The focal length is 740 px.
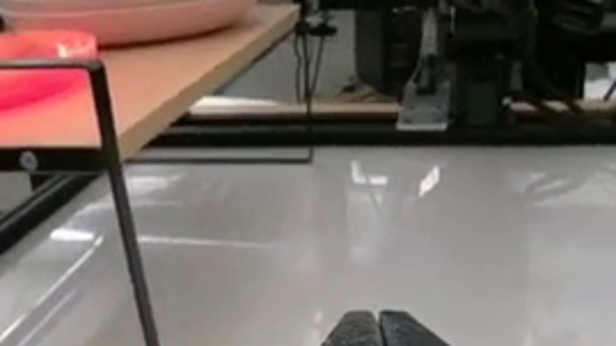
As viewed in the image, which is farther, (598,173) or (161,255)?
(598,173)

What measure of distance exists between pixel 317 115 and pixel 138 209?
250mm

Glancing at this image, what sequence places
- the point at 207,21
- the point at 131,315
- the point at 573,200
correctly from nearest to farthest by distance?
the point at 131,315, the point at 207,21, the point at 573,200

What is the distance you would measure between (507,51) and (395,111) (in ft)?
0.459

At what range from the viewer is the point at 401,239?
53.5 centimetres

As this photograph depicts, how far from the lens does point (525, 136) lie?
71.4 centimetres

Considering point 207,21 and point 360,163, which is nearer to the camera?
point 207,21

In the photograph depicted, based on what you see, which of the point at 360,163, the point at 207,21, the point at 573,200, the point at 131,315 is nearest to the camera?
the point at 131,315

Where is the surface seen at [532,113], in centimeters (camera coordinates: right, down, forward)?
(22.1, -5.8, 73.4)

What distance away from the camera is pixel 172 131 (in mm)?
788

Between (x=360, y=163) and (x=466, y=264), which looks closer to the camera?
(x=466, y=264)

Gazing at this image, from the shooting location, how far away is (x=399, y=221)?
56.7 cm

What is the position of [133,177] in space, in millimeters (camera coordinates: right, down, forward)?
(-164, 5, 704)

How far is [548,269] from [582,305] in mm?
47

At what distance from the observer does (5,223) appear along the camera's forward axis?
58.1 centimetres

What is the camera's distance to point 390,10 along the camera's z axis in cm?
103.6

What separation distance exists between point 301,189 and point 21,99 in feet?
1.034

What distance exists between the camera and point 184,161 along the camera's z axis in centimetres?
73.9

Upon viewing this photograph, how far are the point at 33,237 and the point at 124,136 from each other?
31.3 cm

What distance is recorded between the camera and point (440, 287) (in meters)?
0.464

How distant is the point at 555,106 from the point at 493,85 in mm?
73

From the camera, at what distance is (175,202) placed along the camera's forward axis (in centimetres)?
63.2

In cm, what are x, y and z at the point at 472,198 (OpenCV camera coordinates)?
(13.3, 2.1, 59.7)
